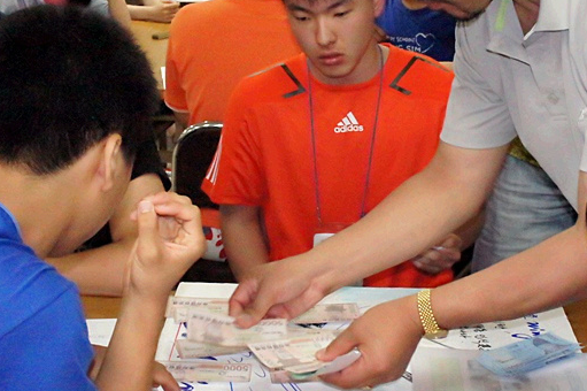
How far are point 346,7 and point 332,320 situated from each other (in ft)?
2.56

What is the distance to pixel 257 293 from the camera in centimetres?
175

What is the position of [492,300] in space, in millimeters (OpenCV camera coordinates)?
(323, 171, 1548)

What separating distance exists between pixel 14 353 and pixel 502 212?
1.52 meters

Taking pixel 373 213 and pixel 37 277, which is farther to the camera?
pixel 373 213

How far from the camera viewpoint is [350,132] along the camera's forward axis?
2235 millimetres

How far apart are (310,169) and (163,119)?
2.06 metres

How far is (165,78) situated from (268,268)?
1600mm

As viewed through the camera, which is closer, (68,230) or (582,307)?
(68,230)

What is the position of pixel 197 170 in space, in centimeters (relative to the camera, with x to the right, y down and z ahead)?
(-25, -6, 248)

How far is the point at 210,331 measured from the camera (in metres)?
1.72

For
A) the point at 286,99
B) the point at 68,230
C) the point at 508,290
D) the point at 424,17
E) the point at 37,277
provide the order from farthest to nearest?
the point at 424,17
the point at 286,99
the point at 508,290
the point at 68,230
the point at 37,277

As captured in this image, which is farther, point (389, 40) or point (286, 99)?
point (389, 40)

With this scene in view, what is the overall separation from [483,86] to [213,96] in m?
1.30

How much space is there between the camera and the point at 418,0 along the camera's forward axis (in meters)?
1.50

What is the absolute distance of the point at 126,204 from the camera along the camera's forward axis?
2195 millimetres

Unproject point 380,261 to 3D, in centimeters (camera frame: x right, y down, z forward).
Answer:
(17, 13, 183)

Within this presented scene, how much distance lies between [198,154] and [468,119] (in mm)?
871

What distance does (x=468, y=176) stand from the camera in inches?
72.3

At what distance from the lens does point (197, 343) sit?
1.68 m

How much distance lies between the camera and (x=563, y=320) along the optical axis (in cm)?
175

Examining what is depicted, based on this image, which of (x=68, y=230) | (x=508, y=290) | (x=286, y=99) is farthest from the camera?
(x=286, y=99)

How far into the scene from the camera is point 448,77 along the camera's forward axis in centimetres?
230
